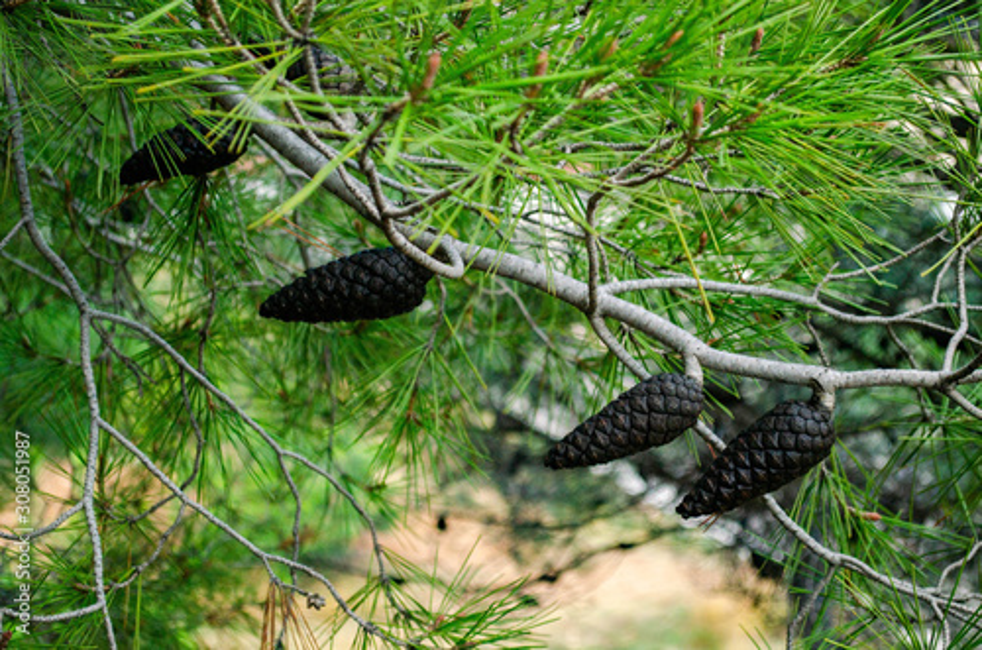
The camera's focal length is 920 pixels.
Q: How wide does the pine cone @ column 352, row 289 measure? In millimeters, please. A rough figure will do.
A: My estimate is 29 mm.
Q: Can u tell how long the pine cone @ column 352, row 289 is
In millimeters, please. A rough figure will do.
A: around 82 mm
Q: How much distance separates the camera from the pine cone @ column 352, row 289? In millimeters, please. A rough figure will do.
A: Roughly 430 mm.
